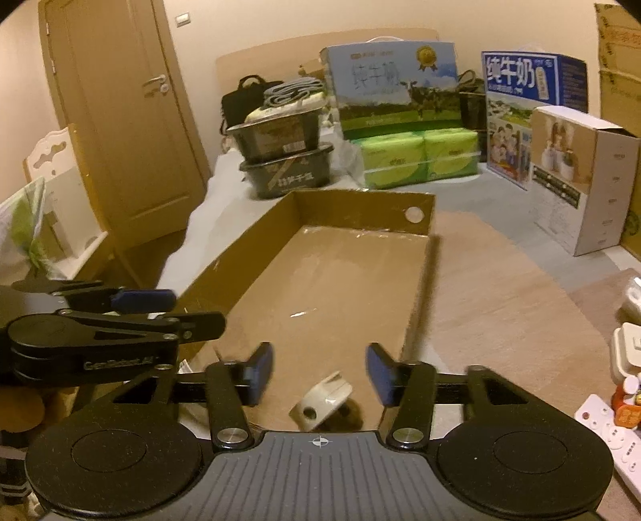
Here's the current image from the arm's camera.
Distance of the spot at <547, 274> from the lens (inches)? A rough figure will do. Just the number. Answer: 11
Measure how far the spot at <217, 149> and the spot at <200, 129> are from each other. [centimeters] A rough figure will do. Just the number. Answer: 16
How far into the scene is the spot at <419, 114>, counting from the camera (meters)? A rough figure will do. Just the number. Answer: 0.52
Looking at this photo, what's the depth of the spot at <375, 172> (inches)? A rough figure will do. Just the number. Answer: 21
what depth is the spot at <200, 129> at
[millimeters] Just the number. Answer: 1474
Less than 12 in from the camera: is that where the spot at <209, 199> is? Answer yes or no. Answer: No.
